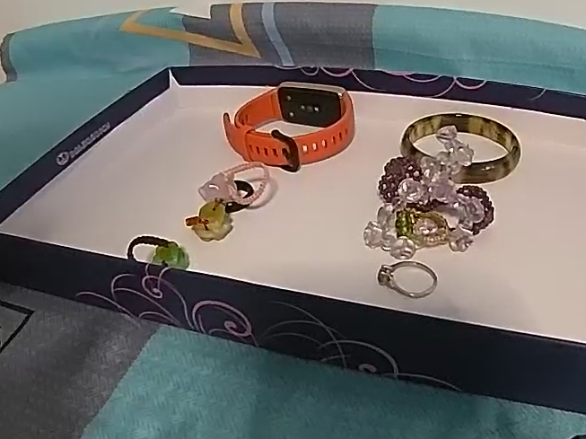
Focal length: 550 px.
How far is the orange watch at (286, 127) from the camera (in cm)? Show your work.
Physical size ~ 6.9 cm
Endpoints: (233, 148), (351, 102)
Size in pixels = sqrt((351 - 233)**2 + (148 - 102)**2) = 127 px
Depth = focal length * physical size / size in pixels = 550 * 6.9 / 127 = 29.9 cm
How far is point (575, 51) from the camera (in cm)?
31.9
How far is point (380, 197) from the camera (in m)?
0.252
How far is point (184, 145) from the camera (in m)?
0.307
